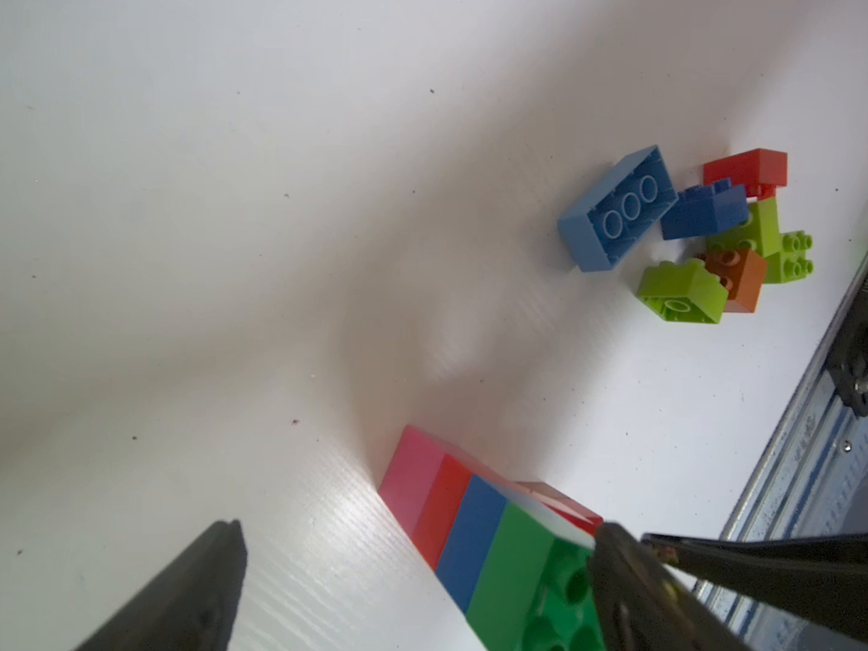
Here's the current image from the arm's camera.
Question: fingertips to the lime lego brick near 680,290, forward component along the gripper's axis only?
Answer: About 0.139 m

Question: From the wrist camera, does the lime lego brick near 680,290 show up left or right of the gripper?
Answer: Right

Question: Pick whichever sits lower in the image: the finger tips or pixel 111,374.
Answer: The finger tips

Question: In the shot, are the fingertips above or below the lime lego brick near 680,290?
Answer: Below

